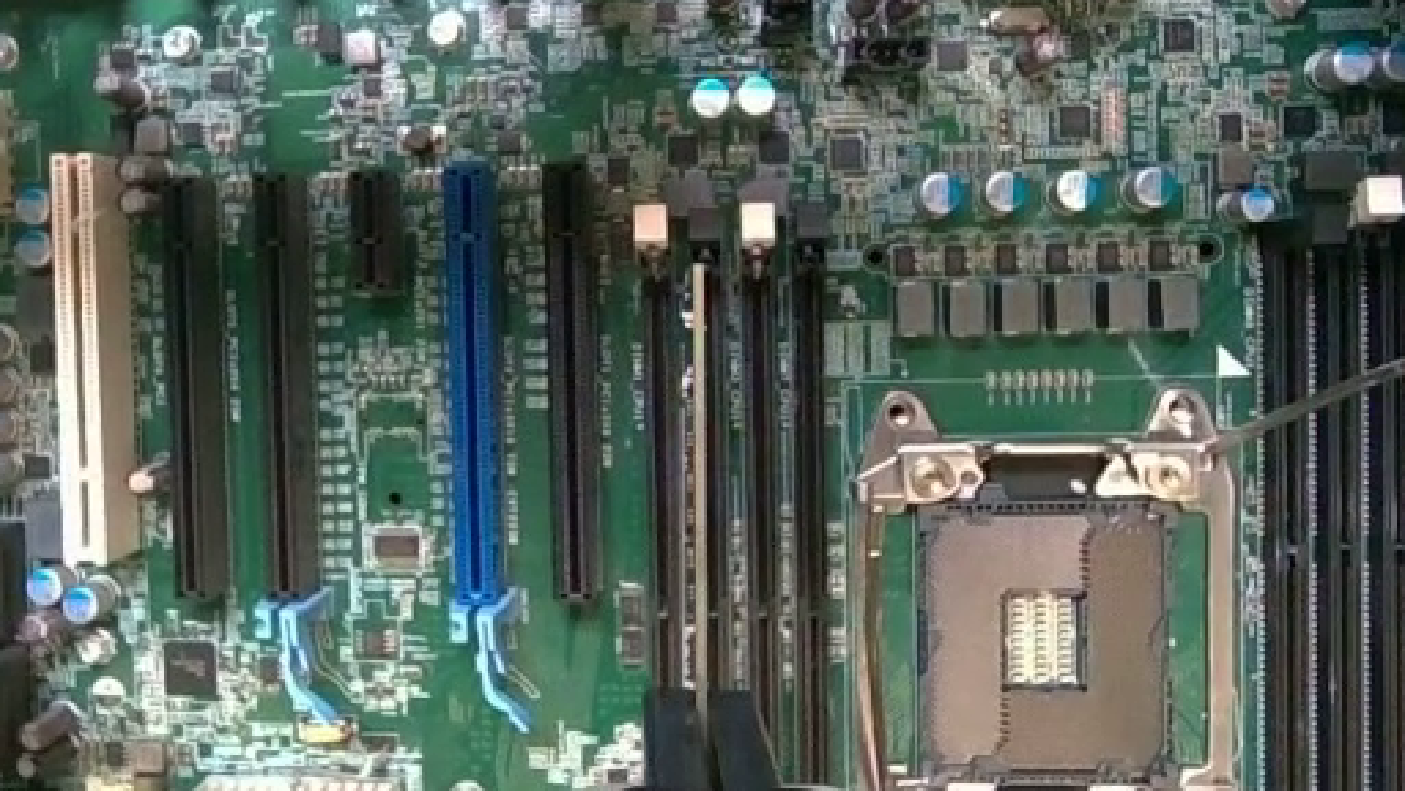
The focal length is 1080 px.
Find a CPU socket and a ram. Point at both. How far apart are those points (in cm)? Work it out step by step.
CPU socket: pixel (1042, 614), depth ≈ 22.1 cm
Ram: pixel (699, 447), depth ≈ 22.3 cm
Offset in the image plane ≈ 7.8 cm
Depth offset = 22.3 - 22.1 = 0.2 cm
Total distance = √(offset in the image plane² + depth offset²) = √(7.8² + 0.2²) = 7.8 cm
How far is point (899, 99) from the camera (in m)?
0.22
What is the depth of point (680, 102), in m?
0.23
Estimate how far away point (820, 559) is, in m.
0.22
